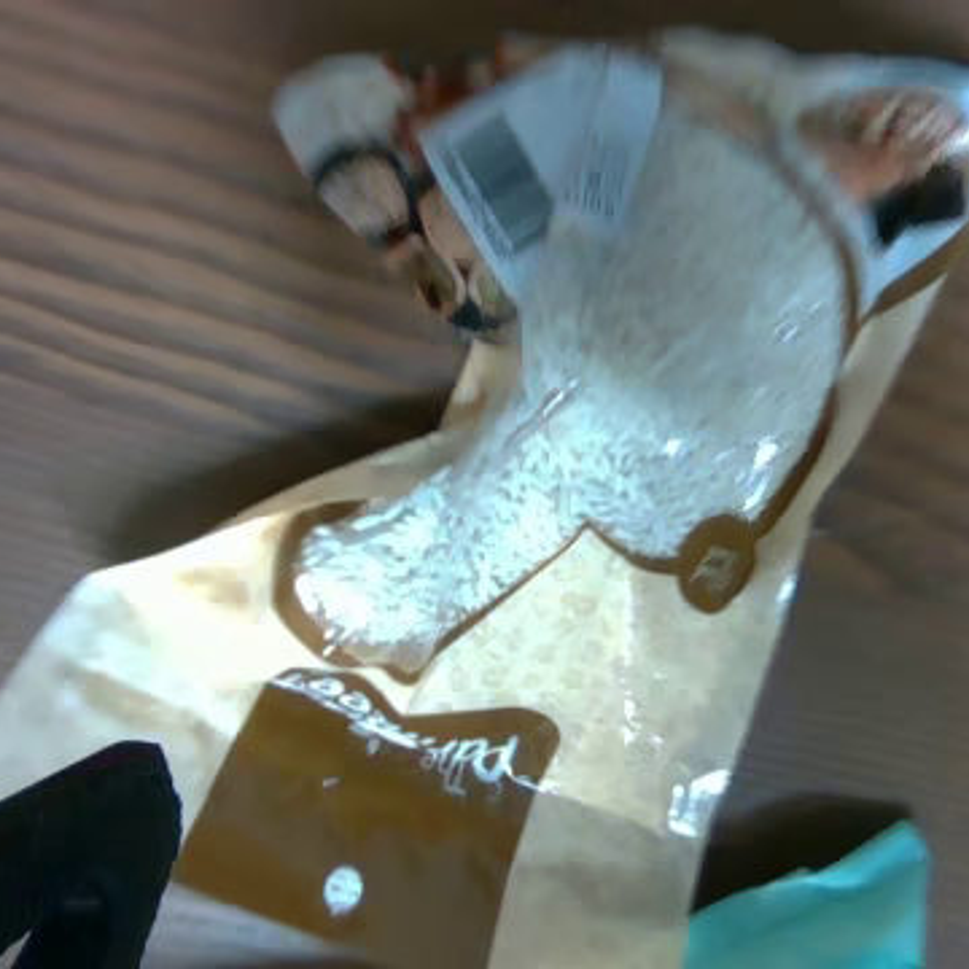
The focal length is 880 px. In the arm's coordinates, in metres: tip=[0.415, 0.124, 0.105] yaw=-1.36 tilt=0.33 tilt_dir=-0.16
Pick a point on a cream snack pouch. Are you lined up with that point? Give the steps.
Cream snack pouch: pixel (434, 668)
Spot straight below the gripper: (529, 576)
Offset right in the image: about -0.020 m
Offset up in the image: about -0.019 m
Image right, in the arm's axes = (cos(yaw), sin(yaw)) = (cos(-1.36), sin(-1.36)) = (0.209, -0.978)
Image up, in the arm's axes = (-sin(yaw), cos(yaw)) = (0.978, 0.209)
Move = offset right * image right + offset up * image up = -0.020 * (0.209, -0.978) + (-0.019) * (0.978, 0.209) = (-0.023, 0.016) m
New position = tip + move = (0.415, 0.124) + (-0.023, 0.016) = (0.392, 0.140) m
Length of the move = sqrt((-0.023)^2 + 0.016^2) = 0.028 m
Lined up (within 0.02 m)? 0.028 >= 0.02, so no
